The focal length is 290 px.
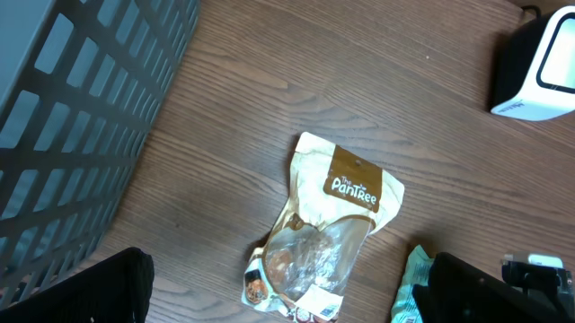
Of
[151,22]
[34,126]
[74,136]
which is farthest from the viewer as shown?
[151,22]

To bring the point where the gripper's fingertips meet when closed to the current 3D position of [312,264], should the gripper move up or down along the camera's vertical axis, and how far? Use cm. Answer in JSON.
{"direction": "down", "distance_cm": 8.1}

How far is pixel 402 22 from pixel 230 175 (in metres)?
0.315

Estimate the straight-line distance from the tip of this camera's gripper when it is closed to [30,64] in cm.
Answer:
13.4

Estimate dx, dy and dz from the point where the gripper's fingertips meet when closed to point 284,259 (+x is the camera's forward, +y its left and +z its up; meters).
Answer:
(0.236, 0.004, -0.077)

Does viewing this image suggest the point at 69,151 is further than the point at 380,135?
No

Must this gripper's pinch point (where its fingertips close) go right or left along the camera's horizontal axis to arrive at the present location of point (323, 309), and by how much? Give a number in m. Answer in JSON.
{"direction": "right", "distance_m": 0.042}

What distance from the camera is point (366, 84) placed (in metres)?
0.393

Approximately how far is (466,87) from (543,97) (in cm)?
8.6

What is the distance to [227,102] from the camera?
1.209 ft

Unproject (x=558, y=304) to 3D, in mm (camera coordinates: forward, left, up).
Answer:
(245, -228, -120)

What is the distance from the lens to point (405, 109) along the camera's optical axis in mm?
399

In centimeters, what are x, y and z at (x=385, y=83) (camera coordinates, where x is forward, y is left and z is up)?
(39.7, -13.3, 10.7)

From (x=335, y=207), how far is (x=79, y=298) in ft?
0.949

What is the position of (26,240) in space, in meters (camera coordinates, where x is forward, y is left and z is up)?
(0.176, 0.159, -0.047)

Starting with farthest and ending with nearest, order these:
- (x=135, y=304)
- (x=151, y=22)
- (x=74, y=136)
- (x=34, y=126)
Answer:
(x=151, y=22)
(x=74, y=136)
(x=34, y=126)
(x=135, y=304)

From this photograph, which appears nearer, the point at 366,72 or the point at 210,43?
the point at 210,43

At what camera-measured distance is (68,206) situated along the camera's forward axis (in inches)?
8.31

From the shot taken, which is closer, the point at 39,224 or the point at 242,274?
the point at 39,224

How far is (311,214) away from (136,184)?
0.214m

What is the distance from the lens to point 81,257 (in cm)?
28.1

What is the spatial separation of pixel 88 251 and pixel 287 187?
0.740 feet

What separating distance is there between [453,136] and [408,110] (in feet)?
0.247

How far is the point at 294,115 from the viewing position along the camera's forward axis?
1.242 ft

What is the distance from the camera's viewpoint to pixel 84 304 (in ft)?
0.223

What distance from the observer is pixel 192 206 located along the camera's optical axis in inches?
14.10

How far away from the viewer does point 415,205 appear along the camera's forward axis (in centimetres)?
39.5
